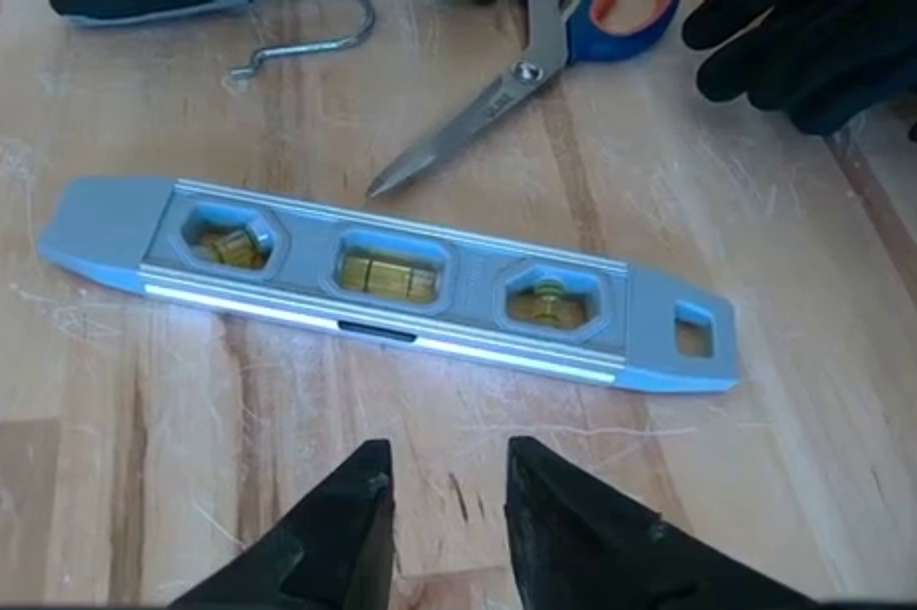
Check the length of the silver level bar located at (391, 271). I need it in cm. 22.5 cm
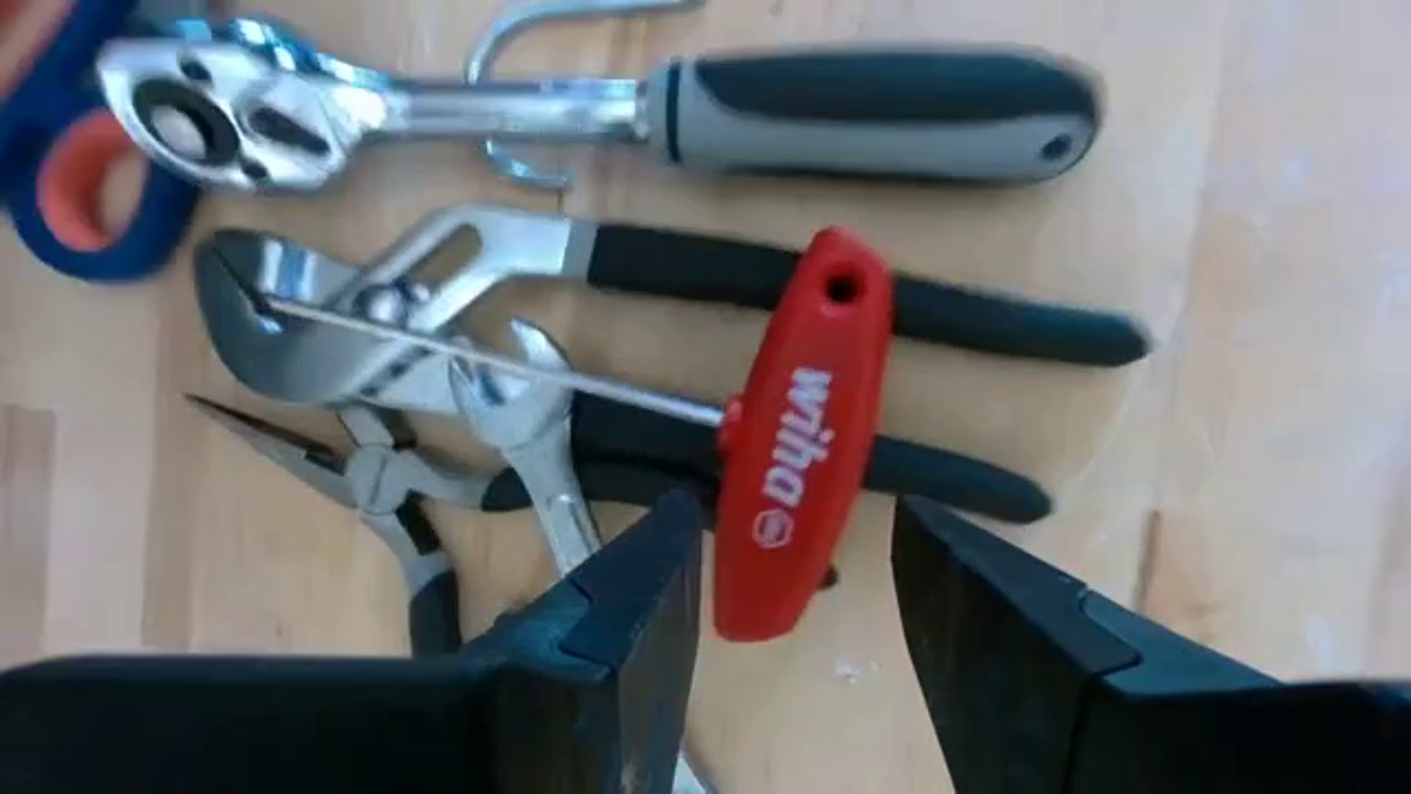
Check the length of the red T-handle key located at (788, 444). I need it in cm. 7.8 cm
